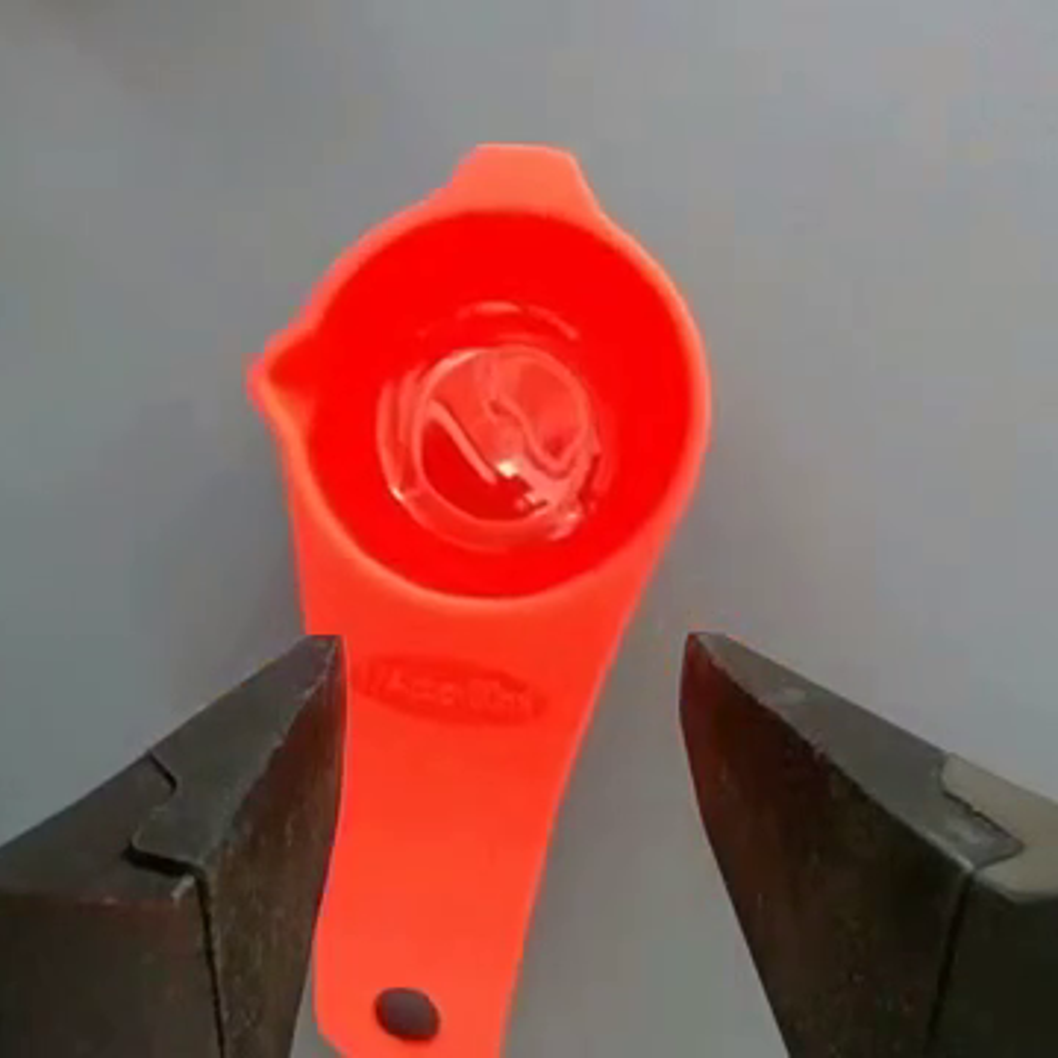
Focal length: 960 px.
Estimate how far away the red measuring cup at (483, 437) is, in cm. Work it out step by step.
Actual size ≈ 10.3 cm
Edges: (455, 173), (534, 894)
Size in the image = √((534 − 455)² + (894 − 173)²) = 725 px
Depth = focal length × actual size ÷ size in the image = 960 × 10.3 ÷ 725 = 13.6 cm
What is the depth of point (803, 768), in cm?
7.8
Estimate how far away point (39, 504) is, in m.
0.179
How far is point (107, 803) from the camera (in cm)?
6.8
